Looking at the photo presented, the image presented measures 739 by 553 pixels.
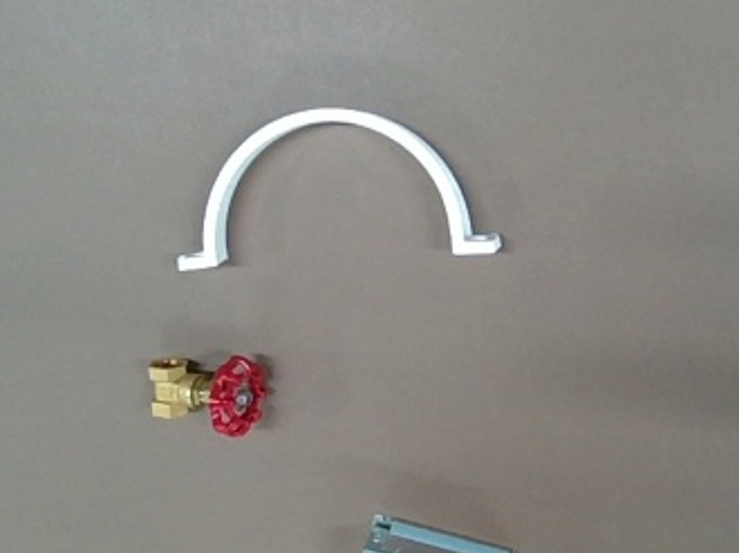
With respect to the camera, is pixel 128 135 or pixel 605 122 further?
pixel 128 135

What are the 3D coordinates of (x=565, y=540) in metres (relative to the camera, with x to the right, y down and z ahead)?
(0.132, 0.178, 0.566)

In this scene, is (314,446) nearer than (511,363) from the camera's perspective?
No

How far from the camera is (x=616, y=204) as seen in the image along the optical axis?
0.52 meters

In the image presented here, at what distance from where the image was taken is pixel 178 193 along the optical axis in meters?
0.57

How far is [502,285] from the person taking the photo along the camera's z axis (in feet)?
1.78

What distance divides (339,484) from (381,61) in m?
0.28

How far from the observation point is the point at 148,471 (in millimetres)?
613

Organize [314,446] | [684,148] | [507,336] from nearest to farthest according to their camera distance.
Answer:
[684,148] → [507,336] → [314,446]

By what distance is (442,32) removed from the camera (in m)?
0.52

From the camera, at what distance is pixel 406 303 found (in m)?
0.56

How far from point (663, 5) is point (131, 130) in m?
0.34

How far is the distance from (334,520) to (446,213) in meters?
0.23

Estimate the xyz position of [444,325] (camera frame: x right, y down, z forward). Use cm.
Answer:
(4.9, 3.2, 55.5)

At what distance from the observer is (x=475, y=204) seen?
1.761 feet

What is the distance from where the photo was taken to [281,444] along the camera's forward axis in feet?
1.94

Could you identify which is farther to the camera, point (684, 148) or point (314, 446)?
point (314, 446)

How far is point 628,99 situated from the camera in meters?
0.51

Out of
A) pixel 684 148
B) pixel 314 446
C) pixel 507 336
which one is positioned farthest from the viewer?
pixel 314 446

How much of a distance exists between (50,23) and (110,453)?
0.28 meters

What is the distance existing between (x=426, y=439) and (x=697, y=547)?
0.637 ft

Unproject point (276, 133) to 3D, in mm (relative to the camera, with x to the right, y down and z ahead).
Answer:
(-54, -85, 532)

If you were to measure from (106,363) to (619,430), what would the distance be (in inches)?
13.57
